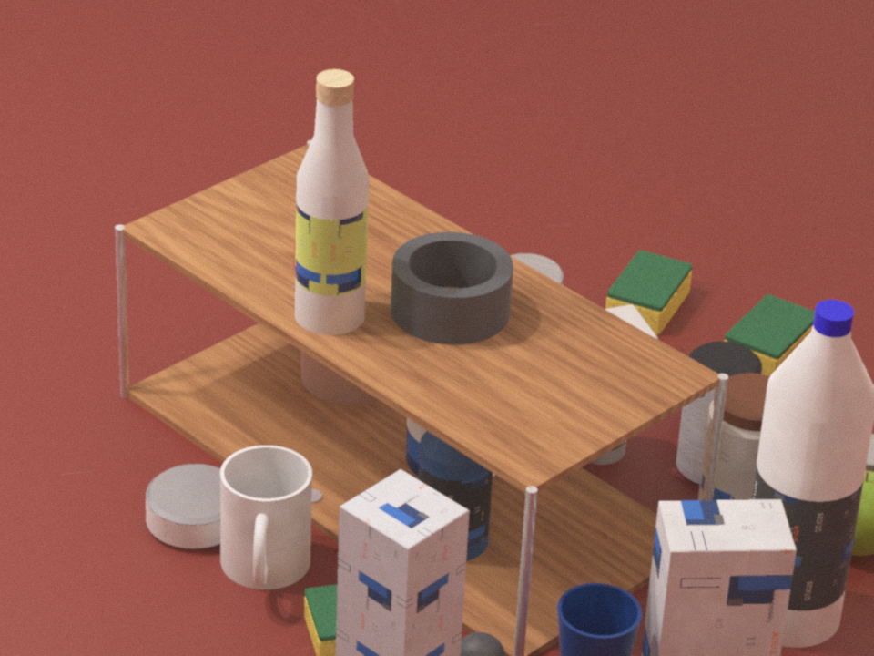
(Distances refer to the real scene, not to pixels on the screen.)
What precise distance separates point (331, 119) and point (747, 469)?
47.8 cm

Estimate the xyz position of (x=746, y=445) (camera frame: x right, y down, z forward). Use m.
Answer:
(0.265, 0.100, 2.252)

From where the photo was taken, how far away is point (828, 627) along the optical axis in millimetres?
2204

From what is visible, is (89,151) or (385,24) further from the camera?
(385,24)

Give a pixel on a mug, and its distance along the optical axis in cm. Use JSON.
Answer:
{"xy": [266, 517], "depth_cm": 218.8}

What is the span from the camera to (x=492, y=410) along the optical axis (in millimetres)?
2149

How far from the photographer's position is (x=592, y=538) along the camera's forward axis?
7.548ft

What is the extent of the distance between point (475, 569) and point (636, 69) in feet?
3.102

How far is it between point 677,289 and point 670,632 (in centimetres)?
58.0

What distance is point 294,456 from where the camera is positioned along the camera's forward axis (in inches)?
88.20

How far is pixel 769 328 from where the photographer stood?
253.2cm

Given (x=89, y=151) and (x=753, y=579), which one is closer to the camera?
(x=753, y=579)

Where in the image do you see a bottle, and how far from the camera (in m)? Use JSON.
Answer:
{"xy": [818, 466], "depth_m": 2.097}

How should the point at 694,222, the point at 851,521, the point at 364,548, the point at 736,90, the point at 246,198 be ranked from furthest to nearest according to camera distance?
the point at 736,90, the point at 694,222, the point at 246,198, the point at 851,521, the point at 364,548

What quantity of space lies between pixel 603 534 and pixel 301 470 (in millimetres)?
276

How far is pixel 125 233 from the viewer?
7.725ft

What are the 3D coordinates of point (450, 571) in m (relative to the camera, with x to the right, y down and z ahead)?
(0.010, 0.188, 2.022)

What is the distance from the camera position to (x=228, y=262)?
2.316 metres

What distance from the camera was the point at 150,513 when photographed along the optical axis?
227.5 centimetres
